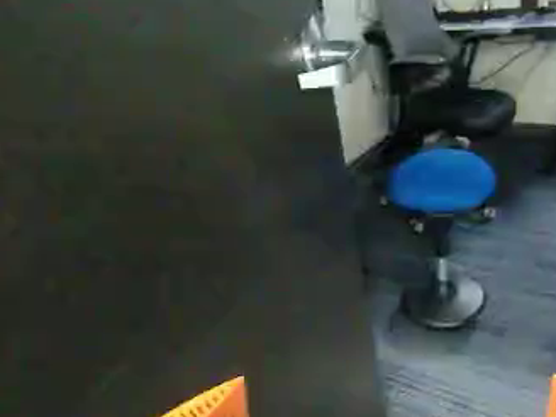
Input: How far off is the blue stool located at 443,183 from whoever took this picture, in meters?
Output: 1.138 meters
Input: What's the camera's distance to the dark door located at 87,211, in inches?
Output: 9.1 inches
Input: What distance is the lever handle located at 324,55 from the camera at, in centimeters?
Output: 52.3 centimeters
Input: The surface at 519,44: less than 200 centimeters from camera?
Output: no
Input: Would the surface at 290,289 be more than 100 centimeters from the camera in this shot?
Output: no
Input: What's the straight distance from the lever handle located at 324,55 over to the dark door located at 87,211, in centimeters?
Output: 37.3 centimeters
